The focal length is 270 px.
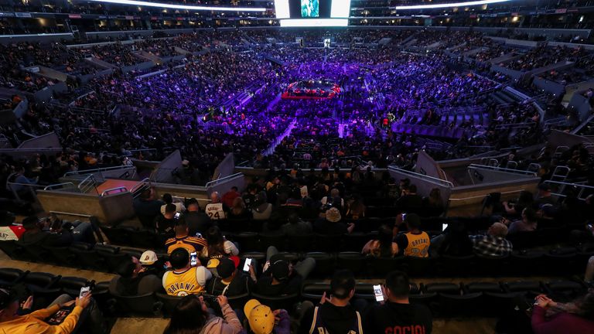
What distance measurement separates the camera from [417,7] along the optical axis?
57.0 meters

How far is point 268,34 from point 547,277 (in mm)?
70974

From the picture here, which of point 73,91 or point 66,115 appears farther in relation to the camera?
point 73,91

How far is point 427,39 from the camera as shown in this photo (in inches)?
1913

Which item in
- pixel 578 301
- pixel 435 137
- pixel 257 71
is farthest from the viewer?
pixel 257 71

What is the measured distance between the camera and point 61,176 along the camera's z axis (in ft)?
27.1

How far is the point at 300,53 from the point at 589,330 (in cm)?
5717

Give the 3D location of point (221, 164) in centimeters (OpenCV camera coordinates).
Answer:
(-265, -9, 946)

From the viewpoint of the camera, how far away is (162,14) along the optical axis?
180ft

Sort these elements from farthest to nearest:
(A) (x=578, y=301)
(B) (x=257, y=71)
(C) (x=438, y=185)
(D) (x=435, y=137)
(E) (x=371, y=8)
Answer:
(E) (x=371, y=8) > (B) (x=257, y=71) > (D) (x=435, y=137) > (C) (x=438, y=185) > (A) (x=578, y=301)

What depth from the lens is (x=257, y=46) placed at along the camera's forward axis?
186 feet

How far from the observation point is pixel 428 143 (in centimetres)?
1564

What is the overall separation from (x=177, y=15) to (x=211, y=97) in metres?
40.9

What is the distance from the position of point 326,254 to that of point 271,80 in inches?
1469

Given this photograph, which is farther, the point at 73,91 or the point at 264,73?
the point at 264,73

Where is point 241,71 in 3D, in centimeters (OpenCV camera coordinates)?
(-805, -1391, 3925)

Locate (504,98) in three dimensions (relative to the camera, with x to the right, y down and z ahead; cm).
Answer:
(1449, -478, 1881)

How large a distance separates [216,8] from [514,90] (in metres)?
61.3

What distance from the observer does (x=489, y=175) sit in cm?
811

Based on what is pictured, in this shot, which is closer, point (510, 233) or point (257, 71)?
point (510, 233)

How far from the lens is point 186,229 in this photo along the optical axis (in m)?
4.17

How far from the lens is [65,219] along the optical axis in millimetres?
6613

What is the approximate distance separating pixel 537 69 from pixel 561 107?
9.53 metres
